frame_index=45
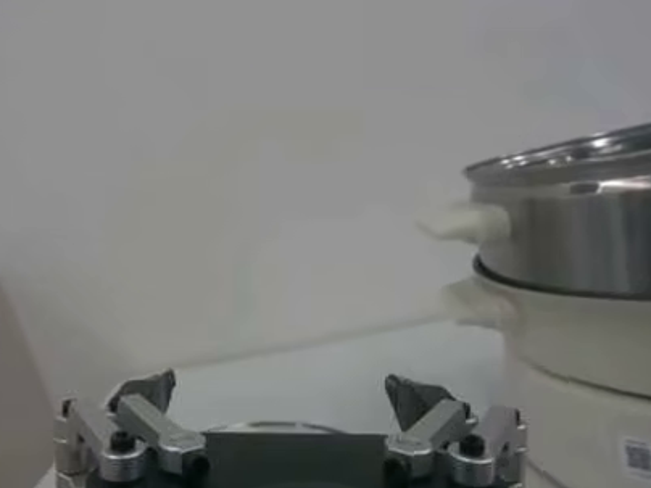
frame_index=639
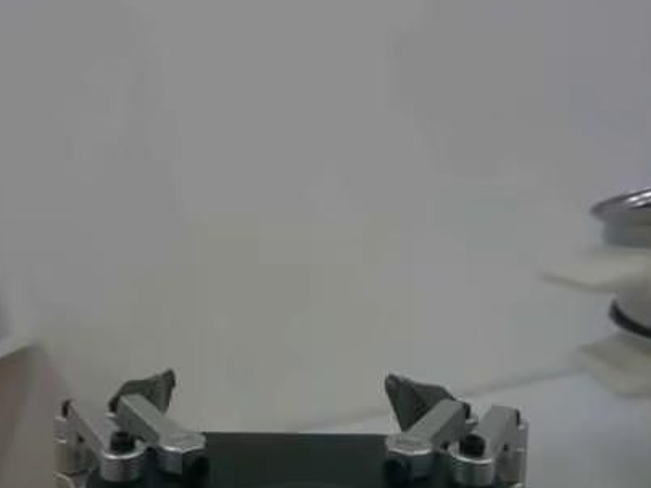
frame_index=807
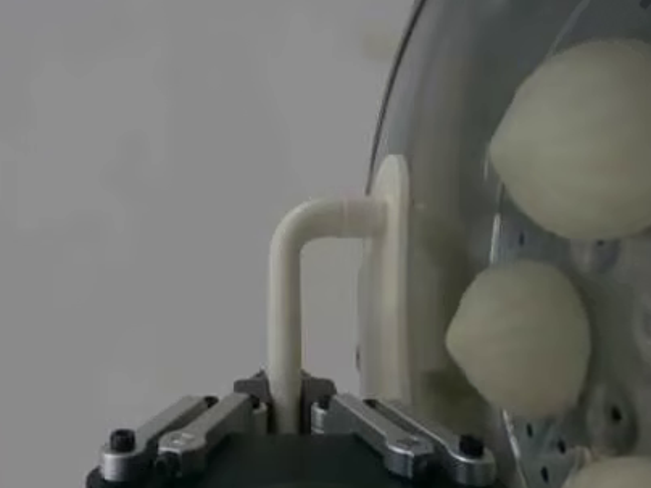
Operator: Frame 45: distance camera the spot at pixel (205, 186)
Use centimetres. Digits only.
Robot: 68.9
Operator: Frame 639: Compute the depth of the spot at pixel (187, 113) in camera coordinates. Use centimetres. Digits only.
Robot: 64.8
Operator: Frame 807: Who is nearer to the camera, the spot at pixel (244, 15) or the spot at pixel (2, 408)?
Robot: spot at pixel (2, 408)
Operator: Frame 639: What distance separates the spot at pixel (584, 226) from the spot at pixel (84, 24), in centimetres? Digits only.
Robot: 65.8
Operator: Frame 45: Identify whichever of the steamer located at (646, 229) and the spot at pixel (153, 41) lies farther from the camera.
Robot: spot at pixel (153, 41)
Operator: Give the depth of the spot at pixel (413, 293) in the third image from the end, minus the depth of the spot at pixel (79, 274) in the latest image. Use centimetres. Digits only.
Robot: 21.8
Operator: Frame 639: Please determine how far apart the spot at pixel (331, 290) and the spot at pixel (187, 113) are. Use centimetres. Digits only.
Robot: 28.2
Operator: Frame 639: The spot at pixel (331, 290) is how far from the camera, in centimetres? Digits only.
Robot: 65.3
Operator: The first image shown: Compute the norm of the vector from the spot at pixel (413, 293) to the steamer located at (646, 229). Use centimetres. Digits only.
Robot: 45.3
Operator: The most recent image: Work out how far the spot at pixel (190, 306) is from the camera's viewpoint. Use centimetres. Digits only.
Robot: 51.0
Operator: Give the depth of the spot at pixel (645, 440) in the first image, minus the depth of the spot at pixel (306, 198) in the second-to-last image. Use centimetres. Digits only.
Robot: -34.4
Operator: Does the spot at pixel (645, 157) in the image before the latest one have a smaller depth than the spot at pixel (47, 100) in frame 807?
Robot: nope
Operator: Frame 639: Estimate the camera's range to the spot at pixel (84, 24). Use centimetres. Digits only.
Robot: 64.5
